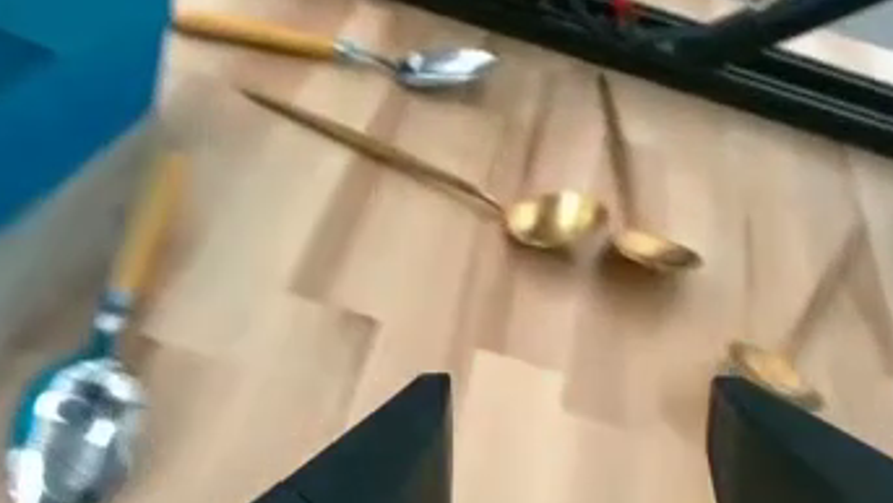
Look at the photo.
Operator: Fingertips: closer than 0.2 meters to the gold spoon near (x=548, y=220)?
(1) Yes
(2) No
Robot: (2)
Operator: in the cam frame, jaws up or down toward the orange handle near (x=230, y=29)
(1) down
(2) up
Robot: (2)
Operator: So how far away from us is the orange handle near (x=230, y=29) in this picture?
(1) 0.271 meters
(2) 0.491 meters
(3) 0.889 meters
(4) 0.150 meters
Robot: (2)
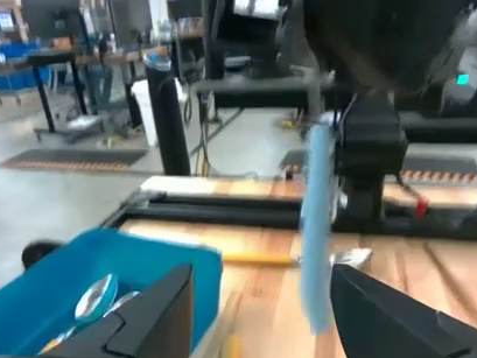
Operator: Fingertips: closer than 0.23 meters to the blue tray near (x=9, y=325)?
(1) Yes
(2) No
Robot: (2)
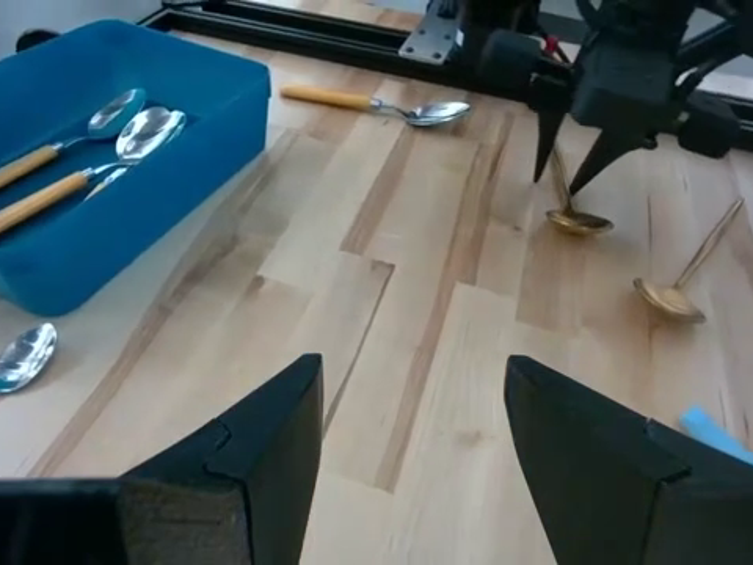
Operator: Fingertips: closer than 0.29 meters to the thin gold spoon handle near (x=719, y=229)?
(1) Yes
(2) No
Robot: (2)
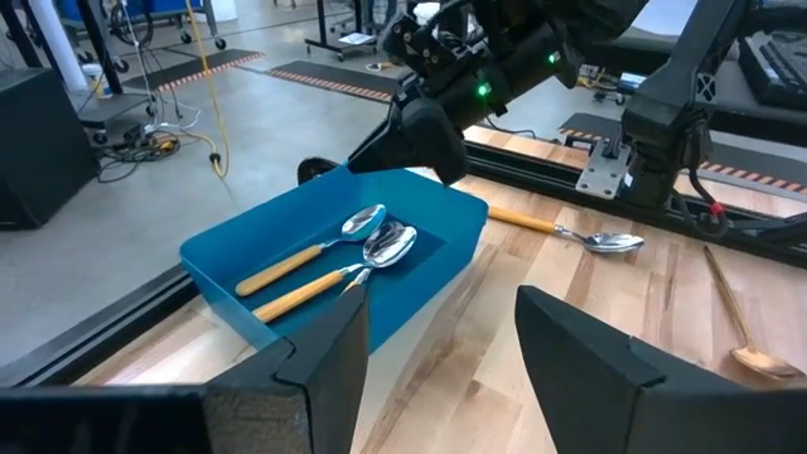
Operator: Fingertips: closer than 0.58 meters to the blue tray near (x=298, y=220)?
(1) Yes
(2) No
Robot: (1)
